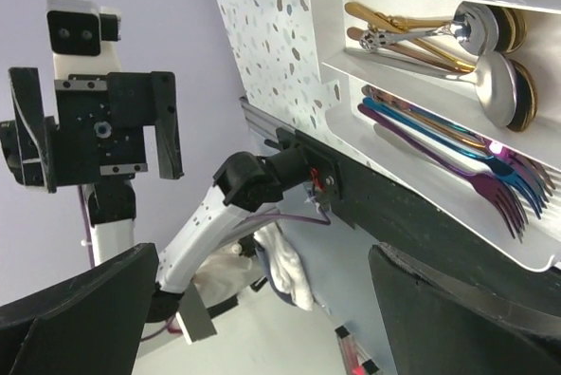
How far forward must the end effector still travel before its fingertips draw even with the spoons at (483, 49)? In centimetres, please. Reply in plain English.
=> The spoons at (483, 49) lies ahead of the gripper tips, along the gripper axis, by 12.5 cm.
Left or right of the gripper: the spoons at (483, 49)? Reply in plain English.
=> To reach the spoons at (483, 49), the hand has to go right.
